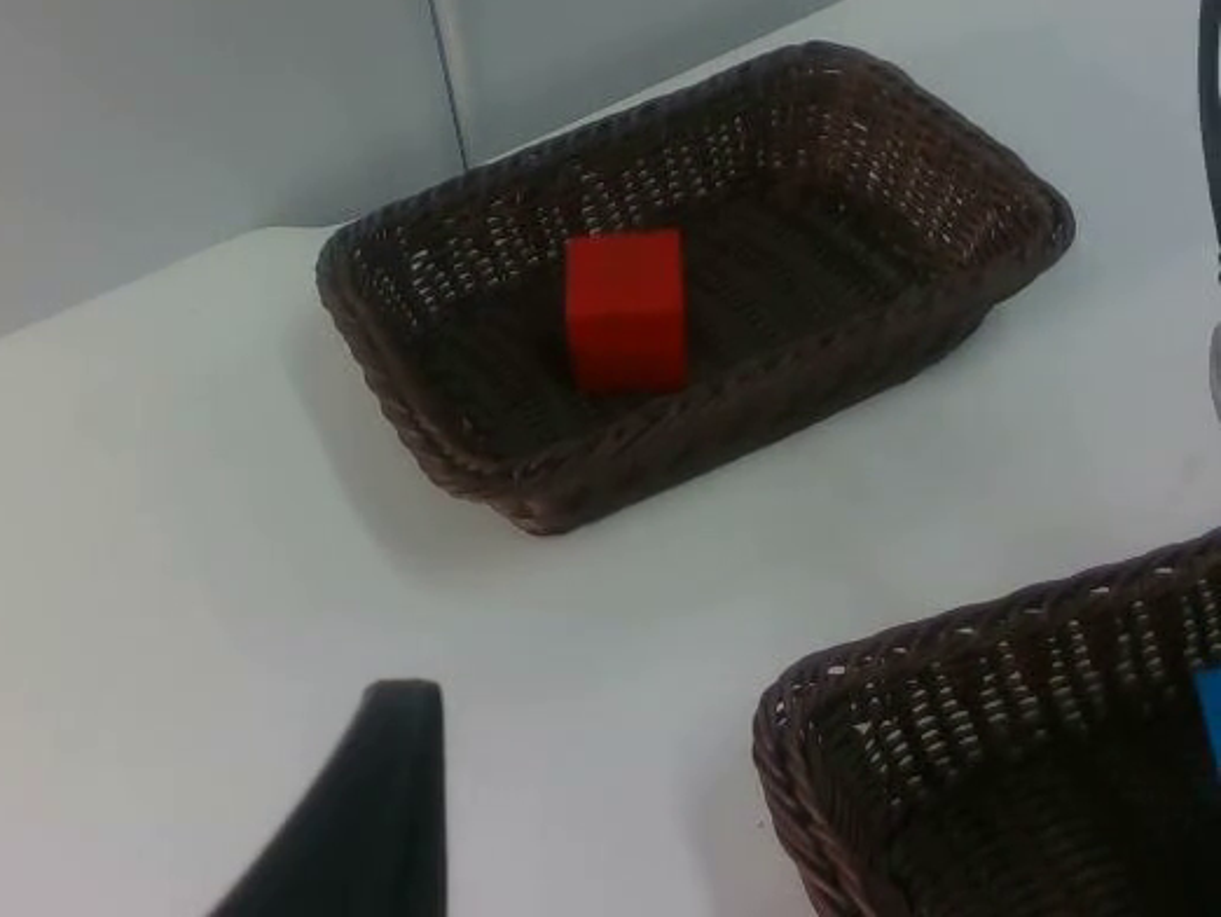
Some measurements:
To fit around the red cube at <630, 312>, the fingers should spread 0.050 m.
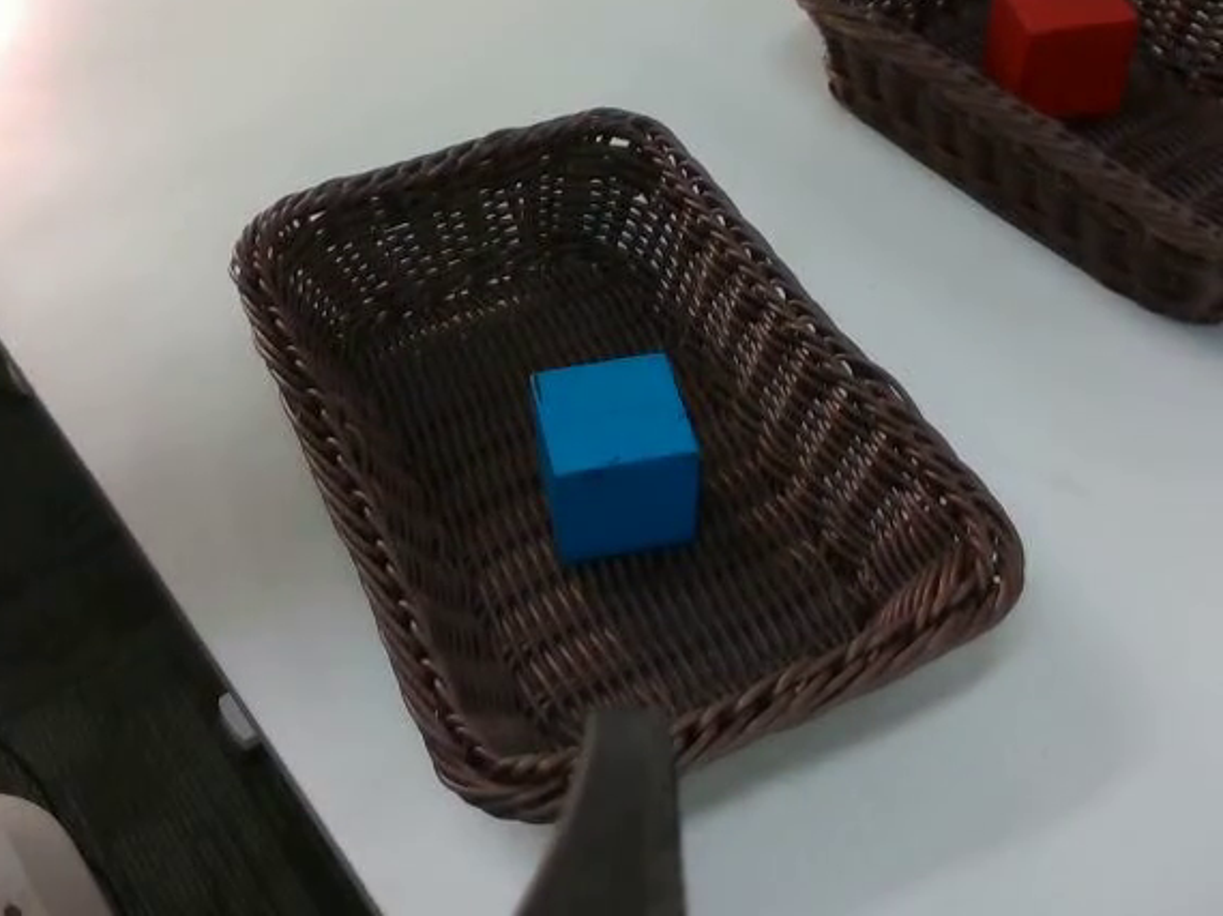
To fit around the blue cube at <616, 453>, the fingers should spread 0.055 m.
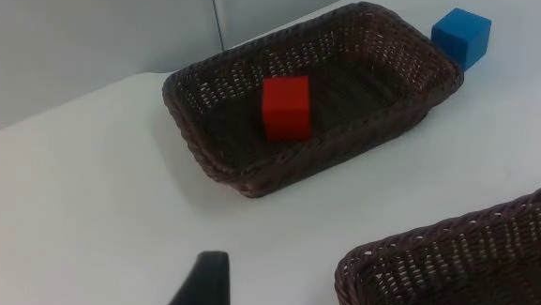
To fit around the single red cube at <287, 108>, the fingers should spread 0.050 m.
